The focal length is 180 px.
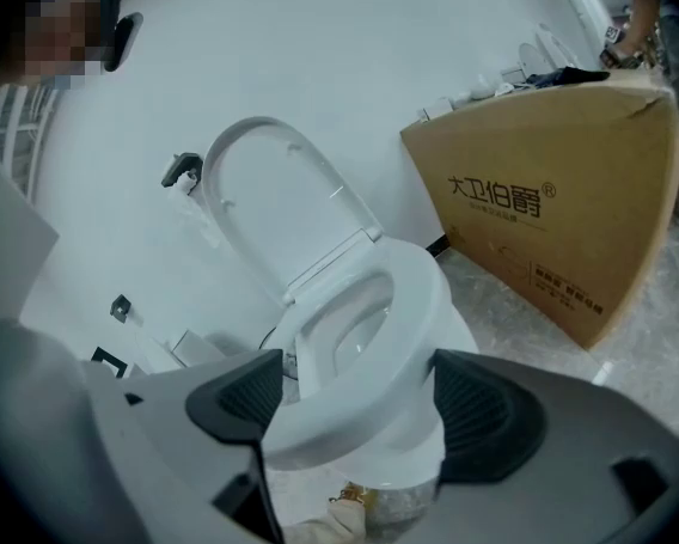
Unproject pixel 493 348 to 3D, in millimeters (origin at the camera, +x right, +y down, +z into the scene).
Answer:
(522, 271, 475)

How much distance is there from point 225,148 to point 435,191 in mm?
796

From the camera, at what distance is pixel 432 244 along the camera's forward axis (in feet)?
2.904

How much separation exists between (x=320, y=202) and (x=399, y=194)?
0.425 m

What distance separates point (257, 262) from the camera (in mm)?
533

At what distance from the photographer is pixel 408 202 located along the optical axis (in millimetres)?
761

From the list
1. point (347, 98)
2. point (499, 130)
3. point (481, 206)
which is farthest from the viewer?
point (347, 98)

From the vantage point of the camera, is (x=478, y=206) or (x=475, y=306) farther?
(x=475, y=306)

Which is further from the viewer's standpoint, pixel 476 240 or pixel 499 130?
pixel 476 240

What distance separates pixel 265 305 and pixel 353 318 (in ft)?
1.968

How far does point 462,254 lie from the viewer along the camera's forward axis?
814mm

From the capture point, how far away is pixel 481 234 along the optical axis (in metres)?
0.543

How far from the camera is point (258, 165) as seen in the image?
457 mm

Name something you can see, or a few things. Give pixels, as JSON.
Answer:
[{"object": "seat", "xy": [421, 307]}]

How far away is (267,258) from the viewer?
1.781 feet

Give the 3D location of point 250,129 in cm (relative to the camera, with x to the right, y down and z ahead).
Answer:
(-26.9, -41.3, 41.6)

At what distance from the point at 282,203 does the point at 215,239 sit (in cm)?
33.6

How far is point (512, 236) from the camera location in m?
0.387
